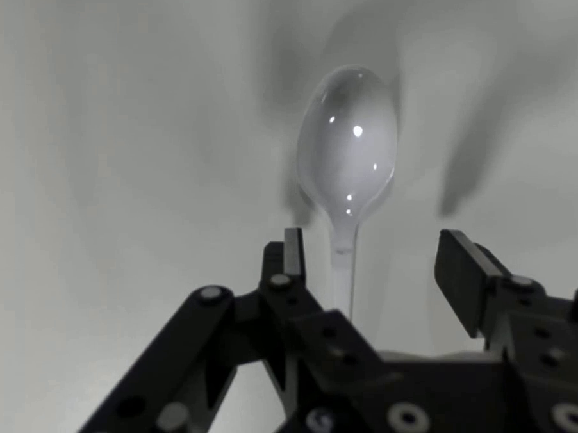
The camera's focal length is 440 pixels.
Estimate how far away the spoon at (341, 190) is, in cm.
16.8
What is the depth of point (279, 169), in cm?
16.9
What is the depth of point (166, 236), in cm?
17.4
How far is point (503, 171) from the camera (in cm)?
17.4
